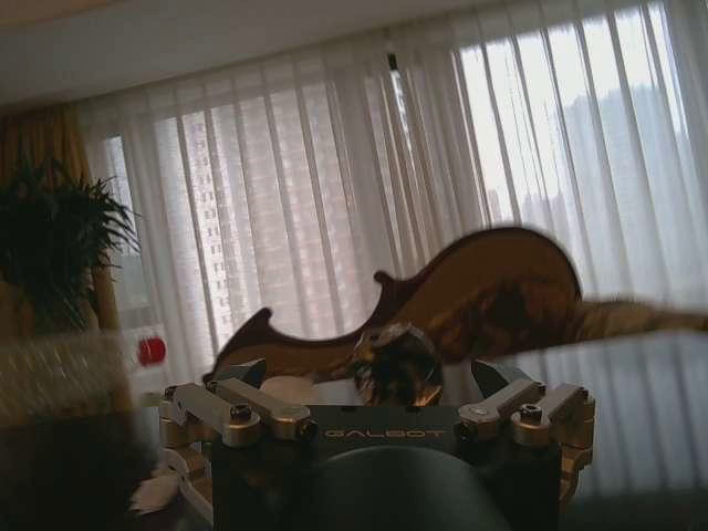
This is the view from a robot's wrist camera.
The estimated depth of point [664, 282] from the camera is 2.30 m.
Between point [102, 131] and point [589, 187], the lens is nearest to point [589, 187].
Out of point [51, 509] and point [424, 167], the one further from the camera is point [424, 167].
The depth of point [689, 157] is 2.30 m.
The range from the camera to point [672, 318] is 1.07 m.
The straight-line distance between point [102, 131] and point [424, 167] is 2.05 m.
